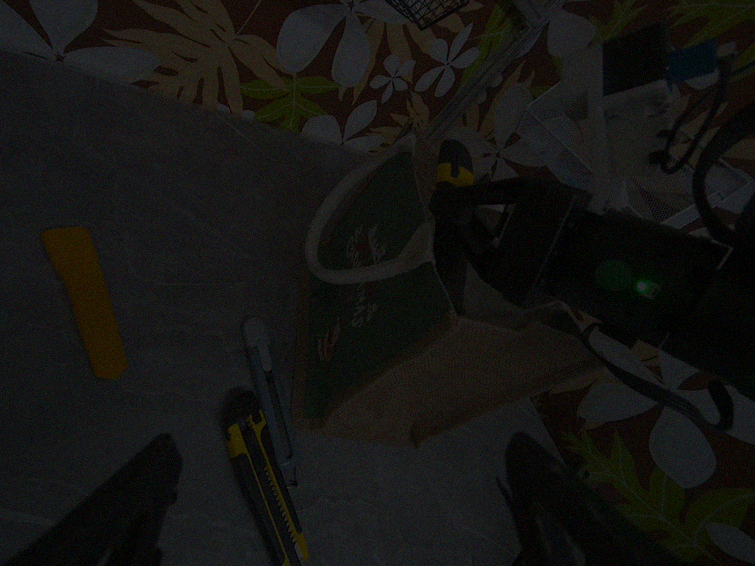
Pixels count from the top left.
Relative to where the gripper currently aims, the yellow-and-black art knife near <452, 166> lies 8.9 cm to the right and 3.5 cm up.
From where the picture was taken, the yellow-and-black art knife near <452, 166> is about 26.4 cm away.
